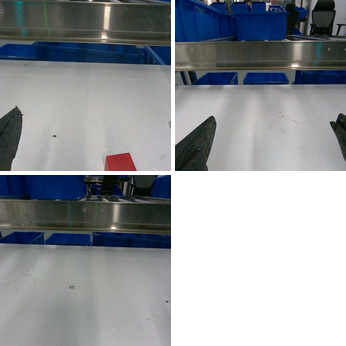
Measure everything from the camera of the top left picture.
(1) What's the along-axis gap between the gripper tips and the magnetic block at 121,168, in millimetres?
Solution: 83 millimeters
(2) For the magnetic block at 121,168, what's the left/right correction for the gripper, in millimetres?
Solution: 34 millimeters to the right
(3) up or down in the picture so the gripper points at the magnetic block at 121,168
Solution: down
